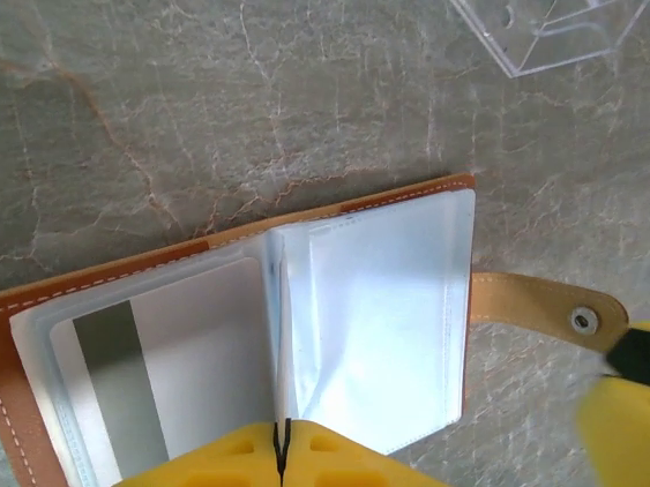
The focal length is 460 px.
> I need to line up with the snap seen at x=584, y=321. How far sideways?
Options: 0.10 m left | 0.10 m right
0.10 m right
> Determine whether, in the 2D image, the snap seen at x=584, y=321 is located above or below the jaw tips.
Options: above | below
above
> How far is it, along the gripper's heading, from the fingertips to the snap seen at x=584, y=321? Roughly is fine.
0.06 m
